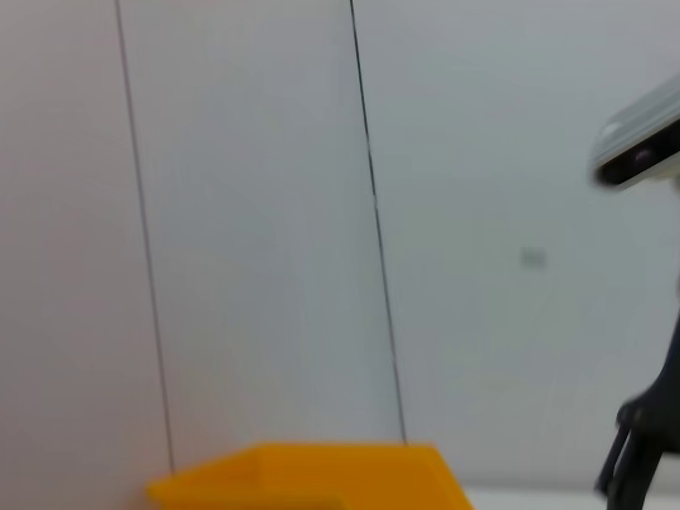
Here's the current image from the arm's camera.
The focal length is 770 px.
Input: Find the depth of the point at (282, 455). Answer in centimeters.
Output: About 69.5 centimeters
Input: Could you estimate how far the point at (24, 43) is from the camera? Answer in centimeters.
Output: About 58.4 centimeters
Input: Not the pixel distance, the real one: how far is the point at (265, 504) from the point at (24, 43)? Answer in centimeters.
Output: About 38.2 centimeters
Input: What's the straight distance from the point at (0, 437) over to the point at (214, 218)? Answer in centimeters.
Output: About 28.6 centimeters
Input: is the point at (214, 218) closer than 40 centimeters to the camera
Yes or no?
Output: No
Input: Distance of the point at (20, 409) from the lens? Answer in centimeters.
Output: About 54.4 centimeters
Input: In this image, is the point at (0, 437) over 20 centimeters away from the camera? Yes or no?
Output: Yes
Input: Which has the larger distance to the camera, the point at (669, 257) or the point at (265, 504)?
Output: The point at (669, 257)
